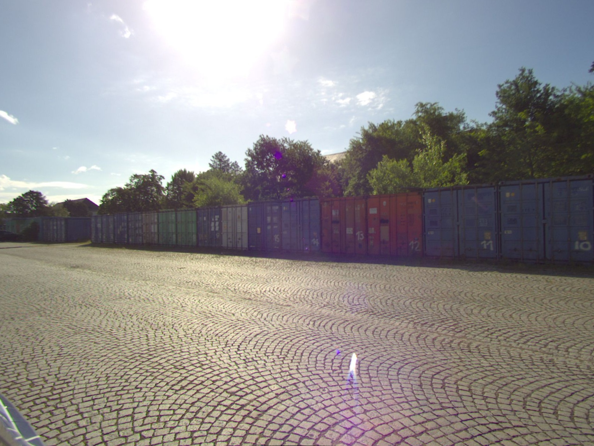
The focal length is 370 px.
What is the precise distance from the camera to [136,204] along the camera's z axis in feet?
260

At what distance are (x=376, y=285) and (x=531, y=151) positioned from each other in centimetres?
2557

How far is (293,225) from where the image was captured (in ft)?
60.0

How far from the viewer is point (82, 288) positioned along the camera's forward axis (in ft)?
32.5

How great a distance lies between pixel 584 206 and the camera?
10.9 meters

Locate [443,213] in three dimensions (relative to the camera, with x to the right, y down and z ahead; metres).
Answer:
(5.33, -0.35, 13.49)

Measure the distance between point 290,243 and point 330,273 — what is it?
714 centimetres

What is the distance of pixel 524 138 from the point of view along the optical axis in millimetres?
26650

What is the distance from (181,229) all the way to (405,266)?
662 inches

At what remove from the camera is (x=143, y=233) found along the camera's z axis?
93.1 feet

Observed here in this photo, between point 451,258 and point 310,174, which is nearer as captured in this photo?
point 451,258

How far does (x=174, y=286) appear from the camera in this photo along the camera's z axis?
10.4 m

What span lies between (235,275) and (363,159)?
28.0 meters

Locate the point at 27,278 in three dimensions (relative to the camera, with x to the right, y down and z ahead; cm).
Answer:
(-887, 177, 1217)

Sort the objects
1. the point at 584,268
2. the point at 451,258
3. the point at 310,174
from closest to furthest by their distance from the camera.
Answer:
1. the point at 584,268
2. the point at 451,258
3. the point at 310,174

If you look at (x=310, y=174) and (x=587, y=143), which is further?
(x=310, y=174)

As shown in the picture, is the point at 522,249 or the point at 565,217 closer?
the point at 565,217

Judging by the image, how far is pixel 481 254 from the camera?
12.7 meters

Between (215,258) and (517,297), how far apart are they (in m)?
13.6

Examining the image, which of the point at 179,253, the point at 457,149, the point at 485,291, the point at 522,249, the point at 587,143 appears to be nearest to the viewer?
the point at 485,291

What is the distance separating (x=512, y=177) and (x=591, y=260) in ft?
58.8

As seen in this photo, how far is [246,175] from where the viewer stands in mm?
49672

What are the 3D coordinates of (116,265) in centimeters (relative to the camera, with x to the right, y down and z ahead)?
(-826, 187, 1691)
